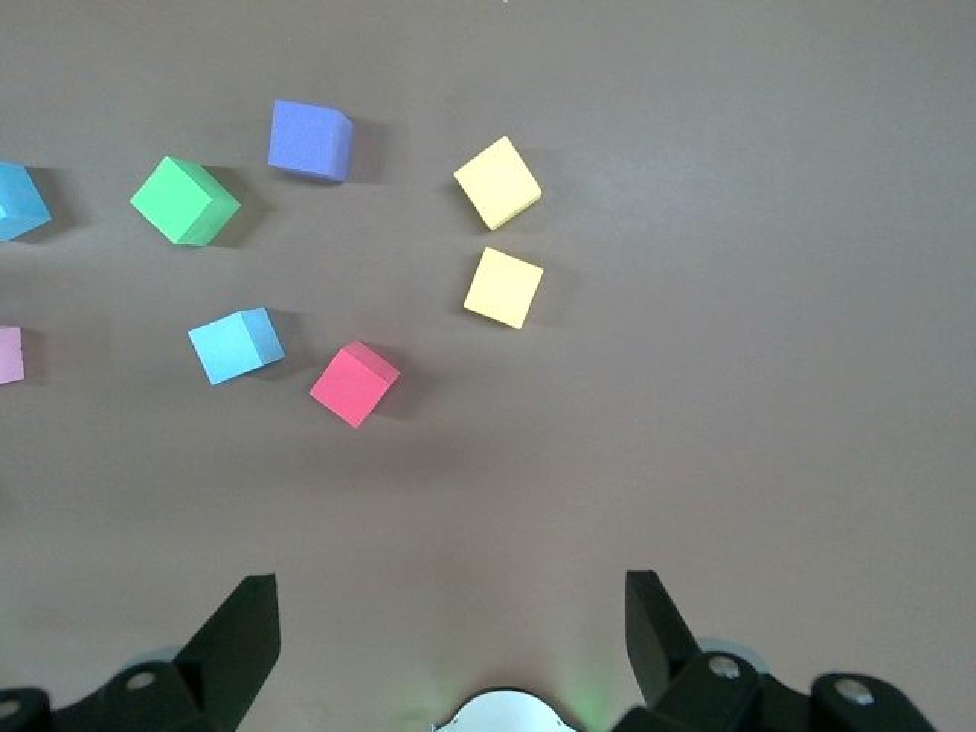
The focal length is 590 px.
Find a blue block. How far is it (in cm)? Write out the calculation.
Pixel: (310, 136)
Edges: (271, 133), (349, 147)
Span in the image = √((349 − 271)² + (147 − 133)²) = 79 px
Real span ≈ 7.4 cm
Depth = focal length × real span / span in the image = 590 × 7.4 / 79 = 55.3 cm
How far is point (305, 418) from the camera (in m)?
0.666
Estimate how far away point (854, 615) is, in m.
0.678
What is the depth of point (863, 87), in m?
0.578
